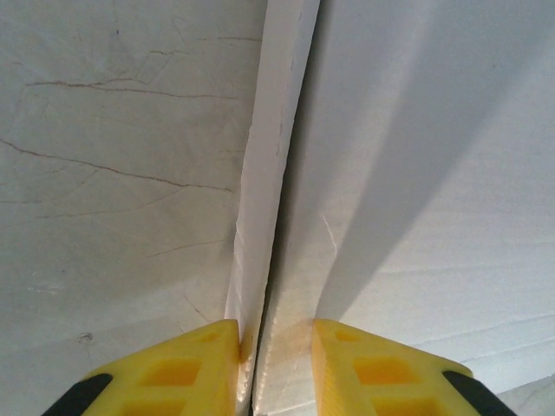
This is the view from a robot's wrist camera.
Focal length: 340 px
> Estimate depth: point (72, 24). (Unit: centimetres) A rough figure will do. Answer in JSON.
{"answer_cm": 8}
> please estimate depth for point (128, 44)
(Unit: centimetres) A rough figure will do. Answer in JSON.
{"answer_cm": 8}
> Give me the depth of point (466, 16). (Unit: centimetres) A rough figure will do. Answer in JSON.
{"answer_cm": 11}
> In this picture, how far from the camera is point (136, 341)? (Unit: centimetres) A rough figure will do. Answer in JSON.
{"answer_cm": 11}
